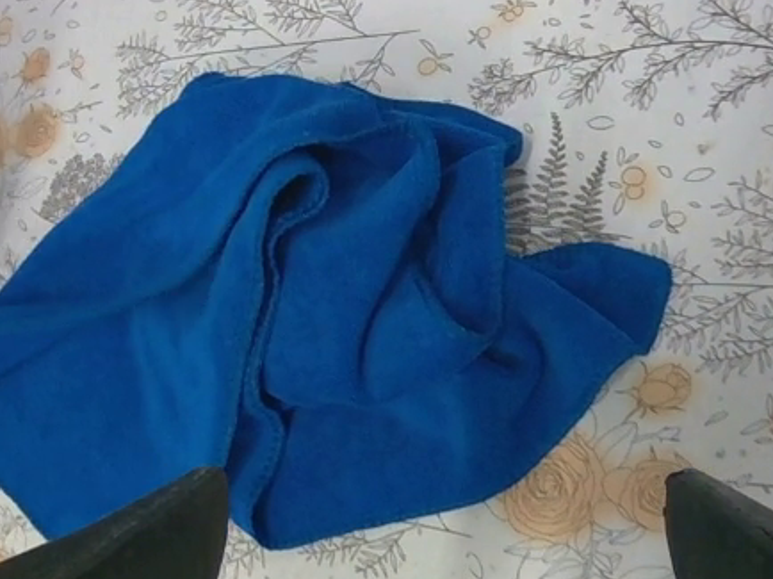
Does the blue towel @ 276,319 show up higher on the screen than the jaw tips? yes
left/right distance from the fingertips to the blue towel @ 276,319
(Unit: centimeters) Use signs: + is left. +6.5
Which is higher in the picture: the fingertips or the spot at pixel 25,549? the fingertips
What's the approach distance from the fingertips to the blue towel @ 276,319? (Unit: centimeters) 12.5
